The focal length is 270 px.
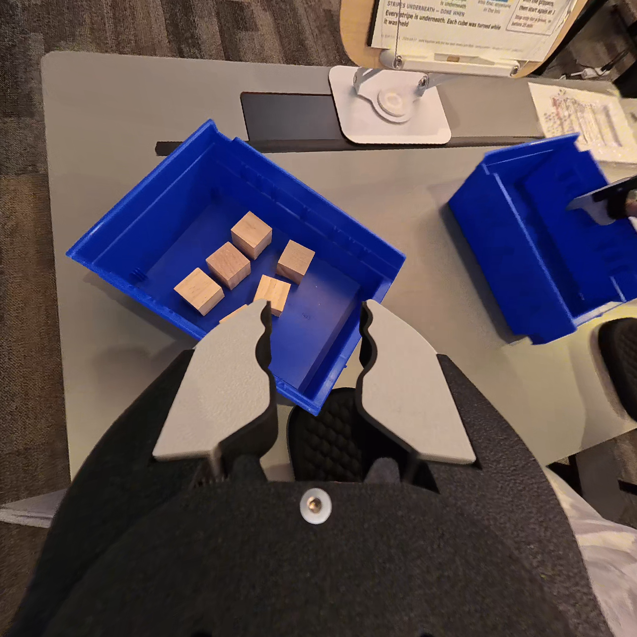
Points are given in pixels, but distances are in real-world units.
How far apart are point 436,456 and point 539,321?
0.456 m

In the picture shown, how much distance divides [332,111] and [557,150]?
400mm

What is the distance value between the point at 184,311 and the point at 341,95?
46.7 cm

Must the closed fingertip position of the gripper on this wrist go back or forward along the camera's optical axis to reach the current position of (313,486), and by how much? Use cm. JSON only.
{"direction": "back", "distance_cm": 9.2}

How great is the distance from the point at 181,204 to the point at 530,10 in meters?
0.508

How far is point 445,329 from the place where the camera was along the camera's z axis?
1.414ft

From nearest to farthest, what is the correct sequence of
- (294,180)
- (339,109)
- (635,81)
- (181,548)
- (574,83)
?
1. (181,548)
2. (294,180)
3. (339,109)
4. (574,83)
5. (635,81)

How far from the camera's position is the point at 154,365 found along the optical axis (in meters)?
0.333

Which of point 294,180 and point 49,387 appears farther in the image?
point 49,387

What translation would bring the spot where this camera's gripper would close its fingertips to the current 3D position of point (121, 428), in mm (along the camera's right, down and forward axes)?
(-48, 35, -78)

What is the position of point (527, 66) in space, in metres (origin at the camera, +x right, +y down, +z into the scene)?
(0.310, -0.375, 0.398)

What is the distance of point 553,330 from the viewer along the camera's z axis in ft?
1.268

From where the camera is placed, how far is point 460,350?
0.428 metres

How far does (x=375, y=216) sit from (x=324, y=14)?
6.287 feet

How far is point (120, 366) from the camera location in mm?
325

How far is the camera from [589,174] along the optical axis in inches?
17.59

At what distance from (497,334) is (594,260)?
22.5 centimetres

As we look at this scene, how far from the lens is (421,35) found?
13.02 inches

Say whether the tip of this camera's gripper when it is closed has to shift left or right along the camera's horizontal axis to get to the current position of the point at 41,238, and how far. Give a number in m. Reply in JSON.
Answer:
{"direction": "left", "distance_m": 1.031}

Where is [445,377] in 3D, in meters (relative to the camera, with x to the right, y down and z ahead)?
(0.040, 0.018, 0.084)

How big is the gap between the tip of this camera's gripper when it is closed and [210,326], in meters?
0.255

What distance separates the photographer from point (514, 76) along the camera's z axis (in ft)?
1.341

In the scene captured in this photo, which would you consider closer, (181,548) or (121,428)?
(181,548)

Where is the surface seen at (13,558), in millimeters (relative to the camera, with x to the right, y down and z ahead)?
(-913, 720, 801)

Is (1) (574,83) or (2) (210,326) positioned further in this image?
(1) (574,83)

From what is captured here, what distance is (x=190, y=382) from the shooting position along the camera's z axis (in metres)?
0.079

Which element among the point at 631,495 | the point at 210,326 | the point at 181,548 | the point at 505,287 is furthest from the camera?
the point at 631,495
